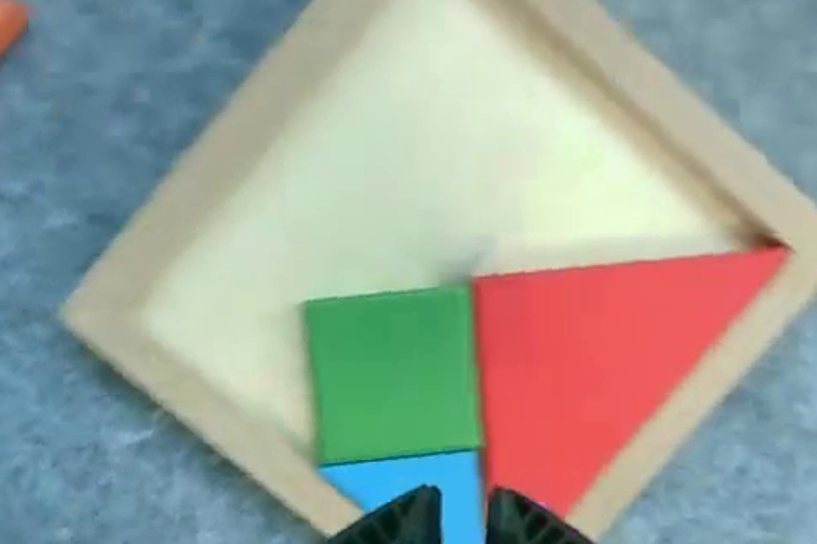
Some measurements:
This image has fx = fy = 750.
Relative to the camera, the small light-blue triangle at (379, 477) sits at a depth of 16.1 cm.
Relative to the camera, the green square sits at a depth of 15.8 cm.
Relative to the camera, the red triangle at (608, 360) sits at a depth of 16.0 cm.
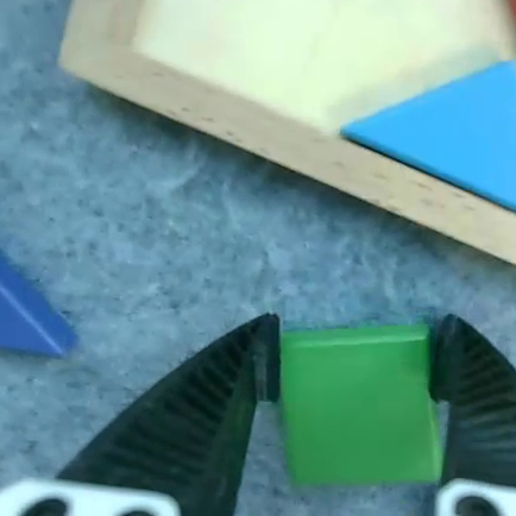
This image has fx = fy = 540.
Relative to the camera, the green square sits at a depth of 11.5 cm.
Relative to the camera, the light blue triangle sits at a depth of 10.1 cm.
